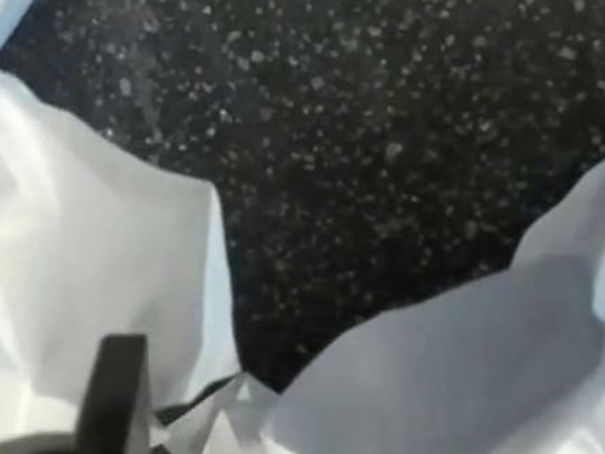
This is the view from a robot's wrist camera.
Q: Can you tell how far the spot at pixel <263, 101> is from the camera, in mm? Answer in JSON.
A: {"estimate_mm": 232}
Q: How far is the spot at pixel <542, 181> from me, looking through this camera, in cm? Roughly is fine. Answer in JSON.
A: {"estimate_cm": 23}
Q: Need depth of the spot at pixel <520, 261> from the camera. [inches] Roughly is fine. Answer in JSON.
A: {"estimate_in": 9}
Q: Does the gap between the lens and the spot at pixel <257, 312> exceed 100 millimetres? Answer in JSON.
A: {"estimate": true}
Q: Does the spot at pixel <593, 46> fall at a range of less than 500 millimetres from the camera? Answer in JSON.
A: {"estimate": true}
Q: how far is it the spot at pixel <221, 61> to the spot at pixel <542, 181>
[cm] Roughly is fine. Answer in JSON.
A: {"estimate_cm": 8}
